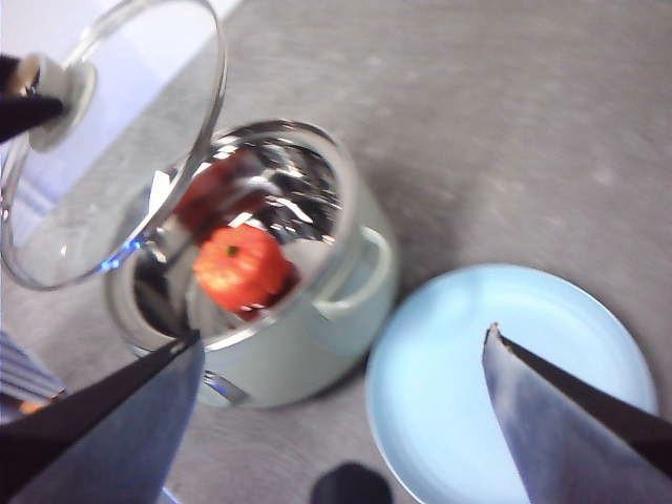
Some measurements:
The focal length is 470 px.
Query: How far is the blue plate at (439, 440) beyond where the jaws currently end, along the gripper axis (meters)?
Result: 0.173
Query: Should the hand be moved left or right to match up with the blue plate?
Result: right
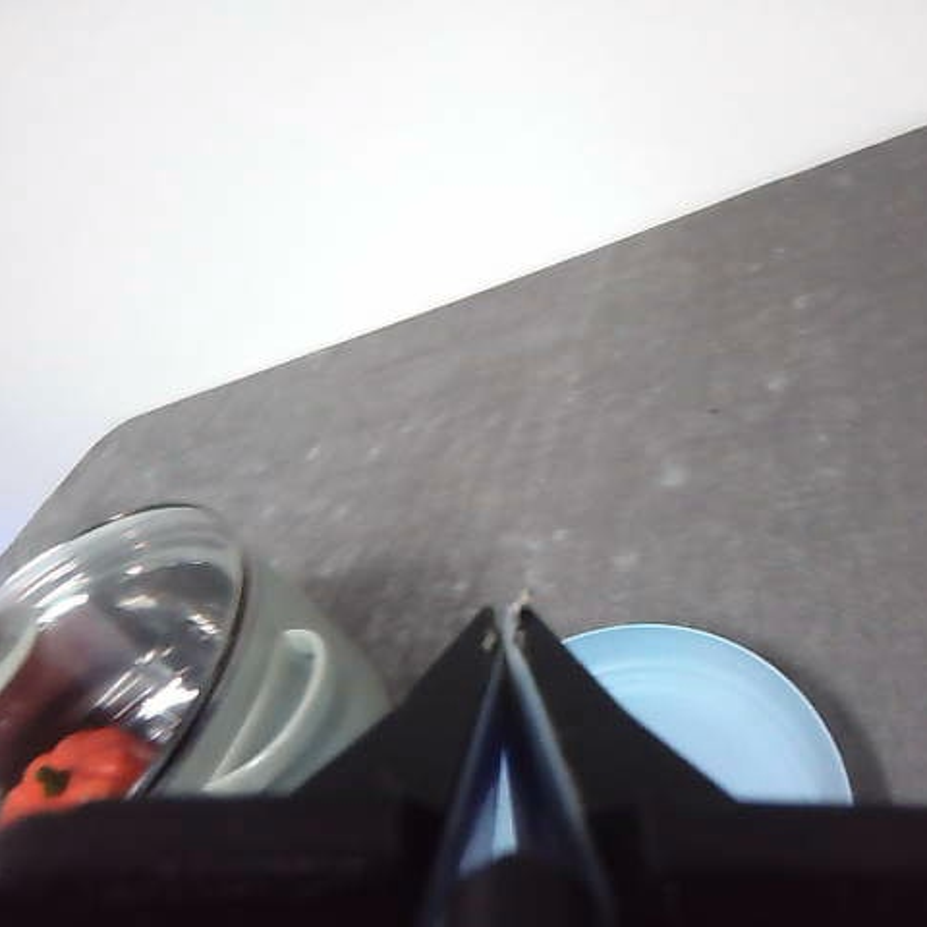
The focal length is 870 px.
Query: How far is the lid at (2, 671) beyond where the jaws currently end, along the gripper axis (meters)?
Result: 0.188
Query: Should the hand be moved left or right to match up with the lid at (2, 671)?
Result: left
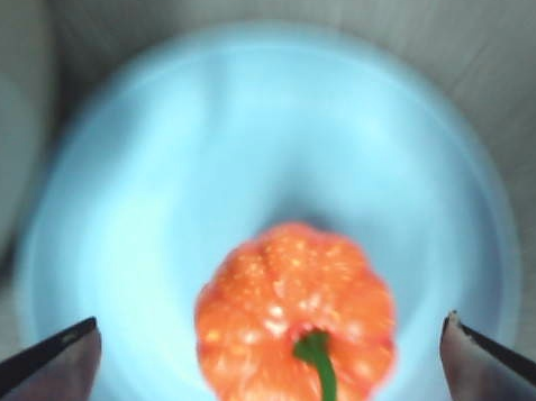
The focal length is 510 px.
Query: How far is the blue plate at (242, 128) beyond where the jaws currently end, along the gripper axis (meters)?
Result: 0.121
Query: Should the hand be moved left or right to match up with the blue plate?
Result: left
